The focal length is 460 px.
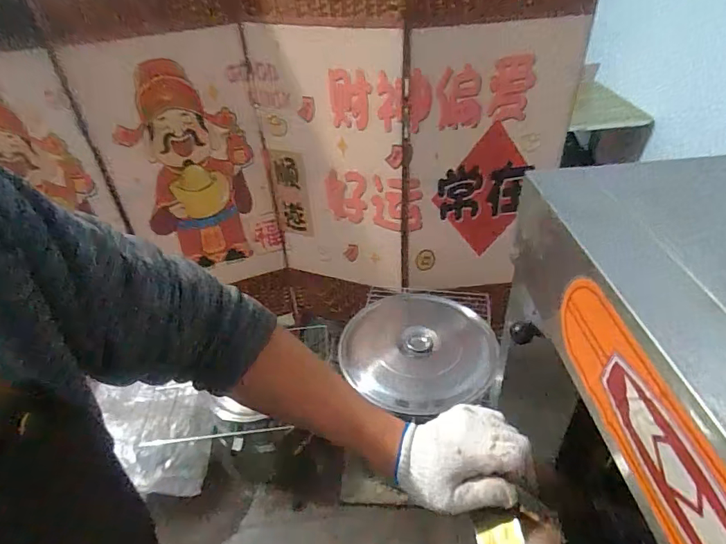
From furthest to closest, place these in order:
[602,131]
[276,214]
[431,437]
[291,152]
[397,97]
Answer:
[602,131] → [276,214] → [291,152] → [397,97] → [431,437]

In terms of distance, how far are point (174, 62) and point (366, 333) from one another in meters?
1.01

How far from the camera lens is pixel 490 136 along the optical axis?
4.777 feet

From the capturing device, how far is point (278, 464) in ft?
5.28

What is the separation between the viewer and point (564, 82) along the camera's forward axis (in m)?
1.37

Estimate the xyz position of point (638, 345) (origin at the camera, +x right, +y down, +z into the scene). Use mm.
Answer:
(207, 55, 349)

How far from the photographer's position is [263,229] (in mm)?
1855

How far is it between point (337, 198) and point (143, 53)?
737mm

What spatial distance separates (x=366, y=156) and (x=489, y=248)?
579 mm

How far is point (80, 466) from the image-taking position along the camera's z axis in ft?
1.10

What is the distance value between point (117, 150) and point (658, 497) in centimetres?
162.3

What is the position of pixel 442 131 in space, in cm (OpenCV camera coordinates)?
(24.7, -43.7, 144.6)

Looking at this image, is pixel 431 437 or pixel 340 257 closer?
pixel 431 437

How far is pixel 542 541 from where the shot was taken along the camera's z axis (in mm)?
327

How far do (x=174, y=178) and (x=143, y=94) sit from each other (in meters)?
0.30

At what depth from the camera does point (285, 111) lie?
152.2 cm

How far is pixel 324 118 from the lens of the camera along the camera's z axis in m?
1.51

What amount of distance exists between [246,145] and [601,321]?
57.04 inches

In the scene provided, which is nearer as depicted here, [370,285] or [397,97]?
[397,97]

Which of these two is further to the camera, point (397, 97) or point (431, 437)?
point (397, 97)

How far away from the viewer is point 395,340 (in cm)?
143.6

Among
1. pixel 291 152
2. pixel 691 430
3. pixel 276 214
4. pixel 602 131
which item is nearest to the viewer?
pixel 691 430

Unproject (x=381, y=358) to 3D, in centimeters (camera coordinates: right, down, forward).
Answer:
(5.6, 26.3, 140.5)
